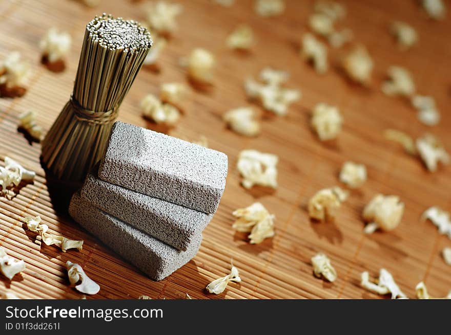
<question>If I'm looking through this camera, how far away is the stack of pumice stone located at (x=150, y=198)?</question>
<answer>19.9 in</answer>
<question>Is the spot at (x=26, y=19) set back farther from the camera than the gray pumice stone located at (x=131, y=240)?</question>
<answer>yes</answer>
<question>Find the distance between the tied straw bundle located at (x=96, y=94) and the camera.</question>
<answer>20.5 in</answer>
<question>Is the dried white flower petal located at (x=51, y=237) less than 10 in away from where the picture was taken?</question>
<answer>no</answer>
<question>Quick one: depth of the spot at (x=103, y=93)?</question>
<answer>20.4 in</answer>
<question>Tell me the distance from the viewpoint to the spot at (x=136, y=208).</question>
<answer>19.8 in</answer>
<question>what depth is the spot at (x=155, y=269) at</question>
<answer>20.3 in</answer>
